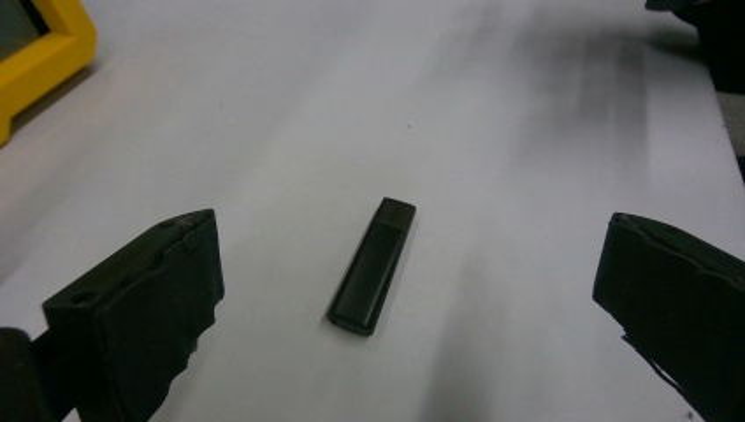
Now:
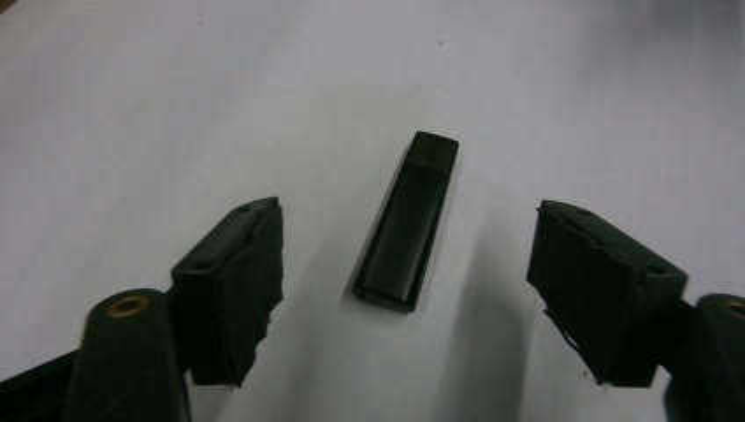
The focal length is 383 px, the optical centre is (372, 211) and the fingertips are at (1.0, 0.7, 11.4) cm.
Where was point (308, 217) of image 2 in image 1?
[298, 260]
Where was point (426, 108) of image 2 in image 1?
[394, 179]
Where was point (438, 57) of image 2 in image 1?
[408, 136]
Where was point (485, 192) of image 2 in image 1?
[436, 246]
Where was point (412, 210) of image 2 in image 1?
[376, 257]
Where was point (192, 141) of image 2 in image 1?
[209, 200]
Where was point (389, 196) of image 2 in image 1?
[359, 246]
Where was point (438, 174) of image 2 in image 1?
[398, 231]
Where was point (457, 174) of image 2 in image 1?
[414, 231]
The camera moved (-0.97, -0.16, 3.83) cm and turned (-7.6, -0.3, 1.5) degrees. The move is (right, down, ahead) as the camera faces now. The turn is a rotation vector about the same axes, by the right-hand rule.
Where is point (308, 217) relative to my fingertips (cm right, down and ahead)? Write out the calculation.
Match in image 1: (298, 260)
Lens distortion: small
With the camera's turn undone = (298, 260) rotated by (7.6, 0.3, -1.5) degrees = (301, 211)
Shift in x = 301 - 308 = -7 px, too small to triangulate
Depth ≈ 12.4 cm
Right of the camera = (x - centre x) · depth / focal length = (308 - 372) · 12.4 / 383 = -2.1 cm
Down from the camera = (y - centre y) · depth / focal length = (217 - 211) · 12.4 / 383 = 0.2 cm
From the fingertips = (right, down, depth) - fingertips = (-2.1, 0.2, 12.4) - (1.0, 0.7, 11.4) = (-3.1, -0.5, 1.0) cm
Would the fingertips close on that exact spot? maybe
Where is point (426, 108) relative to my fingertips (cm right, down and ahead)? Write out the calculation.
Match in image 1: (394, 179)
Lens distortion: small
With the camera's turn undone = (394, 179) rotated by (7.6, 0.3, -1.5) degrees = (395, 126)
Shift in x = 395 - 426 = -31 px
Pixels from centre = 395 - 372 = 23 px
Depth = (focal length · move right - pixels from centre · move ahead) / shift = (383 · (-0.97) - 23 · 3.83) / (-31) = (-371.51 - 88.09) / (-31) = -459.6 / (-31) = 14.8 cm
Right of the camera = (x - centre x) · depth / focal length = (426 - 372) · 14.8 / 383 = 2.1 cm
Down from the camera = (y - centre y) · depth / focal length = (108 - 211) · 14.8 / 383 = -4.0 cm
From the fingertips = (right, down, depth) - fingertips = (2.1, -4.0, 14.8) - (1.0, 0.7, 11.4) = (1.1, -4.7, 3.4) cm
Would the fingertips close on that exact spot? no
